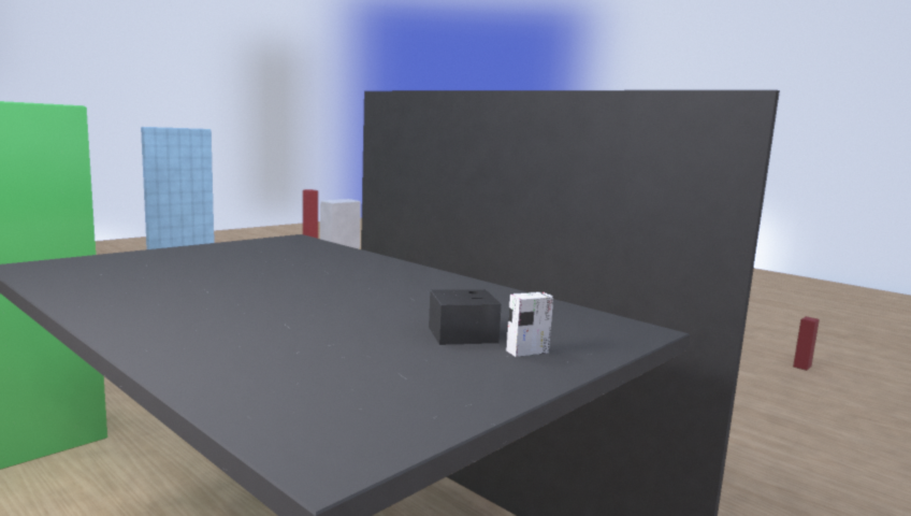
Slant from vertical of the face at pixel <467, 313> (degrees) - 0 deg
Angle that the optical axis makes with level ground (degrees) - 11 deg
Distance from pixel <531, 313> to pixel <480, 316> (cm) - 8 cm
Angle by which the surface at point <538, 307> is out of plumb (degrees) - 0 deg
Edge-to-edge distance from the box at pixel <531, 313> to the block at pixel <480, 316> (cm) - 3 cm
